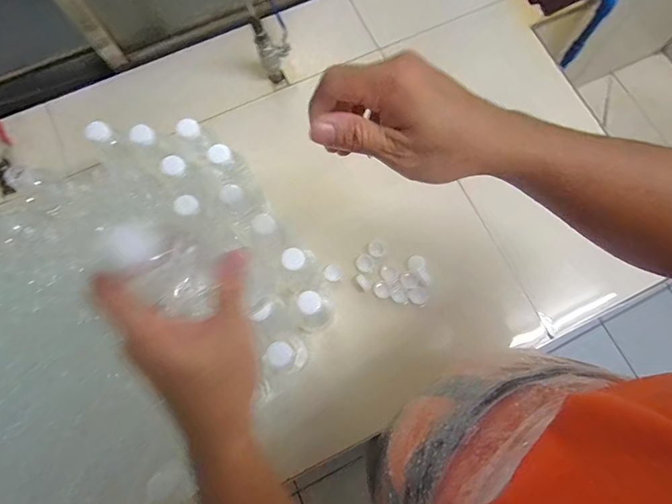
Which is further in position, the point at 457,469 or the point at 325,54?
the point at 325,54

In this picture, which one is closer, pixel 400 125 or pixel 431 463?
pixel 400 125

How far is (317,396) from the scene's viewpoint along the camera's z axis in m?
0.626

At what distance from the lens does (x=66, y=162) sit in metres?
0.700

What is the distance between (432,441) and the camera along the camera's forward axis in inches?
13.01

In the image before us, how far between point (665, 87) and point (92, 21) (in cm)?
169.9

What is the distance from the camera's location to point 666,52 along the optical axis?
121.8cm

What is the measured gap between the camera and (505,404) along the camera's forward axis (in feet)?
1.025

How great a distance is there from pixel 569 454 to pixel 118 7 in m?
0.852

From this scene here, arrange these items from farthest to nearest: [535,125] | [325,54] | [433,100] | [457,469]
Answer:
[325,54]
[457,469]
[535,125]
[433,100]

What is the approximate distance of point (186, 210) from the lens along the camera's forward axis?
1.570 ft

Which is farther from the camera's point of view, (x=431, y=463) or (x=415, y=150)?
(x=431, y=463)

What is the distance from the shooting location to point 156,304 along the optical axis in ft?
0.801

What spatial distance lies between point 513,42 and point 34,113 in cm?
92.9

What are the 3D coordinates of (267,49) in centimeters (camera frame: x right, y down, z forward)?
(-11.6, -34.3, 65.5)

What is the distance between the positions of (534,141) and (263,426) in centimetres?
51.5

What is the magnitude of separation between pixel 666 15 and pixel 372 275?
1315mm

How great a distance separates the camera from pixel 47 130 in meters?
0.704

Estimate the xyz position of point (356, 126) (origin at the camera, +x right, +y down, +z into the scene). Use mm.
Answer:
(14, -81, 246)

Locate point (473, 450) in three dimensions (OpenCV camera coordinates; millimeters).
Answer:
(109, 156, 297)

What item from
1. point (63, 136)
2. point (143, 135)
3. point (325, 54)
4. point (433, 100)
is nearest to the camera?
point (433, 100)

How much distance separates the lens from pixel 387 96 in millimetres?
235

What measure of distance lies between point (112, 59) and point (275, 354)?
644 mm
